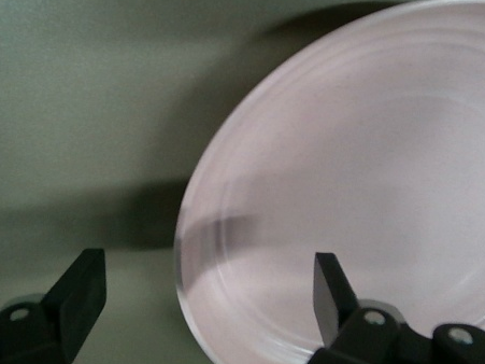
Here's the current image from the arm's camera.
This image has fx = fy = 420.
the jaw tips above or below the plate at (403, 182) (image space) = Below.
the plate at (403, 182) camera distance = 18.0 centimetres.
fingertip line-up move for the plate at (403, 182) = Right 8.3 centimetres, up 3.4 centimetres.
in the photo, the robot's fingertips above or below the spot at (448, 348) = Above.
